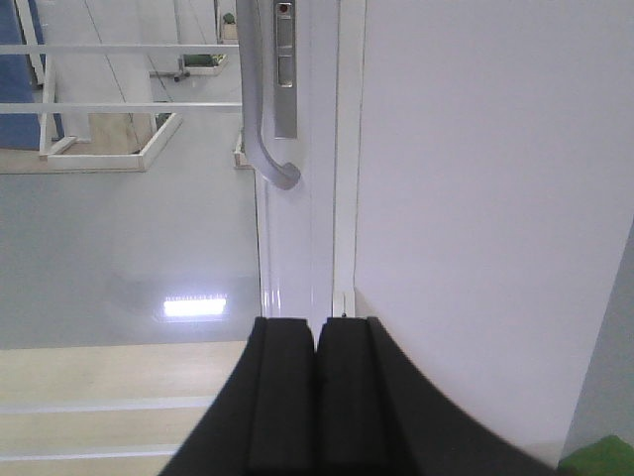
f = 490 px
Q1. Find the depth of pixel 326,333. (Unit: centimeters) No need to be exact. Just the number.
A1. 10

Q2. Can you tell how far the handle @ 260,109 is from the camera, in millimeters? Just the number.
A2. 599

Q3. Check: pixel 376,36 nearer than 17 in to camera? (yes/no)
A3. No.

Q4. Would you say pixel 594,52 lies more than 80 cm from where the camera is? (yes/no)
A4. No.

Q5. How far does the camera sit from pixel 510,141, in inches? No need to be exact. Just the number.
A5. 26

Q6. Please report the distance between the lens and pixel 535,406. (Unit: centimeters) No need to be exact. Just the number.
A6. 88

